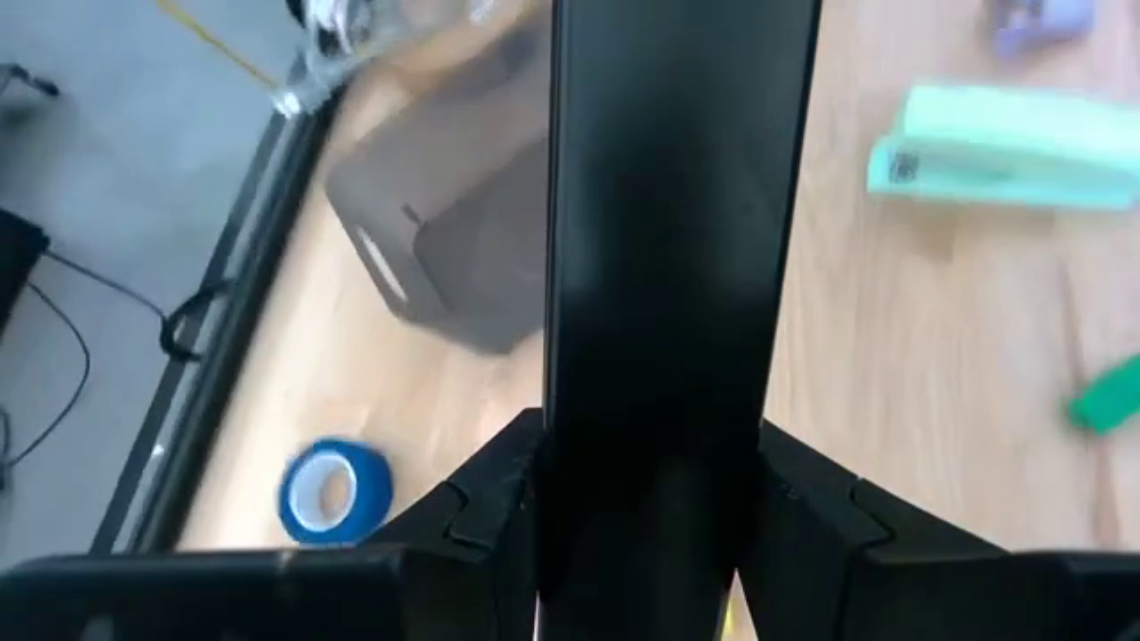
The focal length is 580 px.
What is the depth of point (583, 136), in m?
0.07
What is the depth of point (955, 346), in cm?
28.6
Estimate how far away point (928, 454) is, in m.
0.27
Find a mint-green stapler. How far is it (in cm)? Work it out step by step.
Position in the image: (984, 145)
Endpoints: (1002, 202), (1008, 90)
Size in the image = sqrt((1008 - 1002)^2 + (202 - 90)^2) = 112 px
Real size: about 5.6 cm
Depth = focal length * real size / size in the image = 580 * 5.6 / 112 = 29.0 cm
